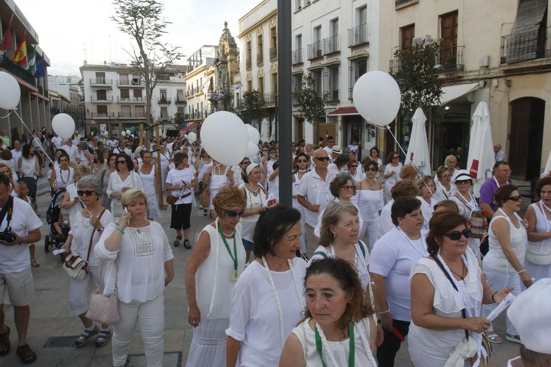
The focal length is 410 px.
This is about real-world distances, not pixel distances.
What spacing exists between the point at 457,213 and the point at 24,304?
152 inches

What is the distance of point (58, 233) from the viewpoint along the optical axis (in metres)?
6.13

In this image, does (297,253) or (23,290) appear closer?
(23,290)

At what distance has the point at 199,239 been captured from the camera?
3006 mm

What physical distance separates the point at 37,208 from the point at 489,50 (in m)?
15.9

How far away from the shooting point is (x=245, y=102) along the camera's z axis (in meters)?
29.6

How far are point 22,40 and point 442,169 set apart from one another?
2107 centimetres

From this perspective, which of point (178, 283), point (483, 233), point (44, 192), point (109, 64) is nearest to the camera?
point (483, 233)

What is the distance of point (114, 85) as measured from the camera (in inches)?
2842

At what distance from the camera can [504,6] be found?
14375mm

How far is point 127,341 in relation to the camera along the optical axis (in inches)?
130

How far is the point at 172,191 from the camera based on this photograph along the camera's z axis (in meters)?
7.22

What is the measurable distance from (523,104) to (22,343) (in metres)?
16.0

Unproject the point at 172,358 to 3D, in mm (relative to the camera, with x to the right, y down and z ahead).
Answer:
(-964, 1634, 3793)

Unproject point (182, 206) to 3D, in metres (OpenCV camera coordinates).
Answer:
(-1.65, 0.41, 7.25)

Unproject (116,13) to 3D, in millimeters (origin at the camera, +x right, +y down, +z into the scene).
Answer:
(-6765, -7274, 17297)

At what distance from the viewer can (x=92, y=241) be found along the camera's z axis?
3.91 metres

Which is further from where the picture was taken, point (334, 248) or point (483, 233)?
point (483, 233)

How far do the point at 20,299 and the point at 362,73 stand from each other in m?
21.2

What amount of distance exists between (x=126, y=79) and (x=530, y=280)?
7829 centimetres

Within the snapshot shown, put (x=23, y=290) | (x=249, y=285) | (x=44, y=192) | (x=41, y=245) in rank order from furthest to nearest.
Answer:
(x=44, y=192)
(x=41, y=245)
(x=23, y=290)
(x=249, y=285)

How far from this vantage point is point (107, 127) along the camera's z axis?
7081 centimetres

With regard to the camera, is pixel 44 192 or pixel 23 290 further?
pixel 44 192
